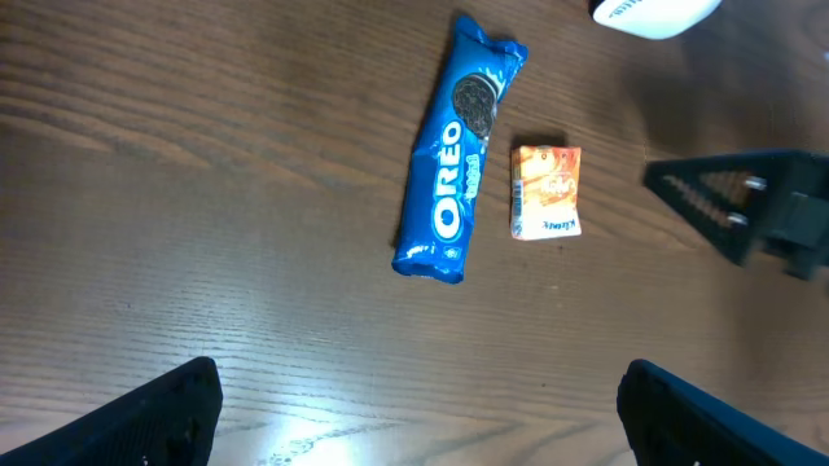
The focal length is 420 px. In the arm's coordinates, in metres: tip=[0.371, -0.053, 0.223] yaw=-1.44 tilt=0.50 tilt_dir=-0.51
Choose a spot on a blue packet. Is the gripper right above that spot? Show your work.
Blue packet: pixel (485, 64)
Where the gripper would land: (320, 260)
Error right in the picture ≈ 0.116 m
Error up in the picture ≈ 0.147 m
Picture right, in the arm's axes = (cos(yaw), sin(yaw)) = (cos(-1.44), sin(-1.44)) = (0.130, -0.991)
Picture up, in the arm's axes = (-sin(yaw), cos(yaw)) = (0.991, 0.130)
Move = error right × picture right + error up × picture up = 0.116 × (0.130, -0.991) + 0.147 × (0.991, 0.130) = (0.161, -0.096) m
Goal = tip + move = (0.371, -0.053) + (0.161, -0.096) = (0.532, -0.149) m
Length of the move = √(0.161² + (-0.096)²) = 0.187 m
Lined up (within 0.02 m)? 0.187 ≥ 0.02, so no
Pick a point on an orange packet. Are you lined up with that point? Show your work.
Orange packet: pixel (545, 166)
Where the gripper would land: (320, 260)
Error right in the picture ≈ 0.171 m
Error up in the picture ≈ 0.074 m
Picture right, in the arm's axes = (cos(yaw), sin(yaw)) = (cos(-1.44), sin(-1.44)) = (0.130, -0.991)
Picture up, in the arm's axes = (-sin(yaw), cos(yaw)) = (0.991, 0.130)
Move = error right × picture right + error up × picture up = 0.171 × (0.130, -0.991) + 0.074 × (0.991, 0.130) = (0.096, -0.160) m
Goal = tip + move = (0.371, -0.053) + (0.096, -0.160) = (0.467, -0.213) m
Length of the move = √(0.096² + (-0.160)²) = 0.187 m
Lined up (within 0.02 m)? 0.187 ≥ 0.02, so no
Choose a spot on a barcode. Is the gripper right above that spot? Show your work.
Barcode: pixel (516, 183)
Where the gripper would land: (320, 260)
Error right in the picture ≈ 0.152 m
Error up in the picture ≈ 0.062 m
Picture right, in the arm's axes = (cos(yaw), sin(yaw)) = (cos(-1.44), sin(-1.44)) = (0.130, -0.991)
Picture up, in the arm's axes = (-sin(yaw), cos(yaw)) = (0.991, 0.130)
Move = error right × picture right + error up × picture up = 0.152 × (0.130, -0.991) + 0.062 × (0.991, 0.130) = (0.081, -0.143) m
Goal = tip + move = (0.371, -0.053) + (0.081, -0.143) = (0.452, -0.196) m
Length of the move = √(0.081² + (-0.143)²) = 0.164 m
Lined up (within 0.02 m)? 0.164 ≥ 0.02, so no
